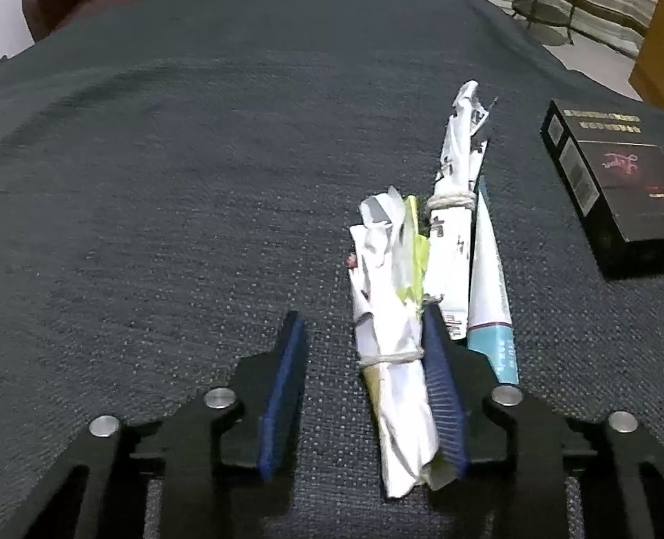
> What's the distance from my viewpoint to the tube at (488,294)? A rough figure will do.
That's 12 cm.
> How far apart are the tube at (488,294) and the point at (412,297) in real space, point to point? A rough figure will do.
Estimated: 3 cm.
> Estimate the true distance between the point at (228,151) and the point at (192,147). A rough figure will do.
Approximately 2 cm.
